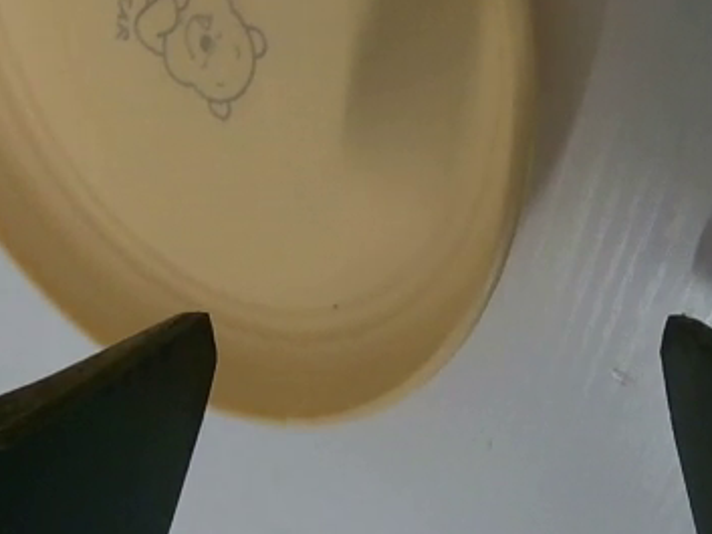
Work out how far left or right the cream-yellow plate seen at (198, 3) is from the claw. [cm] Tell me briefly.
Answer:
5.9 centimetres to the left or so.
If the hand keeps moving straight where it points, how far until the fingertips are level with the cream-yellow plate? [cm] Tell me briefly.
Answer:
Around 8.3 centimetres forward.
